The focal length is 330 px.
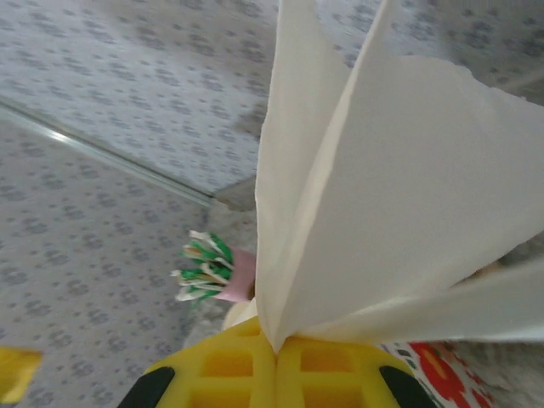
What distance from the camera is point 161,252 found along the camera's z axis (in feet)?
3.18

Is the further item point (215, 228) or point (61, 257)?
point (215, 228)

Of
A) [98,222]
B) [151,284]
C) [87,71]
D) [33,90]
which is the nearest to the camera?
[87,71]

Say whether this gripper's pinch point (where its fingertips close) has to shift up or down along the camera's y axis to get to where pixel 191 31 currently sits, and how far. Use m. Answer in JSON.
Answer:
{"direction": "up", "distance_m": 0.317}

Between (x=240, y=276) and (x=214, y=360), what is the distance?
0.56 metres

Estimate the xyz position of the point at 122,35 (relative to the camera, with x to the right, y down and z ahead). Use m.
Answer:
(-0.255, -0.287, 0.558)

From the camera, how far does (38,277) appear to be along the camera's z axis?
0.74 metres

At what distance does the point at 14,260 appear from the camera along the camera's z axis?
71.9 cm

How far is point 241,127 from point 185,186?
37.7 centimetres

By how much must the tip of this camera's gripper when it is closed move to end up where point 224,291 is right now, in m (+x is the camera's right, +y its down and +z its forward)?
(-0.090, 0.124, 0.518)

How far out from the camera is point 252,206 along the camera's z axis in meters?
0.91

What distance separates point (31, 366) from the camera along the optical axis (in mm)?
234

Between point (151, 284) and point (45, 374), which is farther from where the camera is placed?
point (151, 284)

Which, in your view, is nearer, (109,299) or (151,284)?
(109,299)

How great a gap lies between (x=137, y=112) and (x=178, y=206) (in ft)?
1.20

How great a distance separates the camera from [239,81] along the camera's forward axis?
62.8 cm

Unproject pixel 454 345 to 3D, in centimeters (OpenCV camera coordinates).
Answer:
(25.2, 19.6, 45.7)

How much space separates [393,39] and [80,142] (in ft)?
2.53

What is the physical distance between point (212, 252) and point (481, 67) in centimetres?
55.6

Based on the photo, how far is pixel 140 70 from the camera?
62.7cm

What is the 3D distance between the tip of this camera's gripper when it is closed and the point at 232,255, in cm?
53.9

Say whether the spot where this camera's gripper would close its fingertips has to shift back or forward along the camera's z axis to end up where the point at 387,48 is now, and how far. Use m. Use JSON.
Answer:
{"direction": "forward", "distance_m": 0.432}

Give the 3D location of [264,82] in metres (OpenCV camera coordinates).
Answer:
(-0.016, -0.230, 0.626)

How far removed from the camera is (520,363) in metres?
0.40

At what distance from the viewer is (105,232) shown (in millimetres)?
871

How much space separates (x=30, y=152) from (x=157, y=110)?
13.29 inches

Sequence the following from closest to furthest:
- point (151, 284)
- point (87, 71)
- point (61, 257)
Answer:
point (87, 71)
point (61, 257)
point (151, 284)
